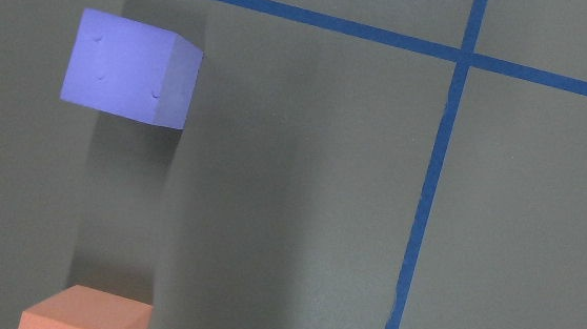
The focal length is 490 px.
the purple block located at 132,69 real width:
8.1 centimetres
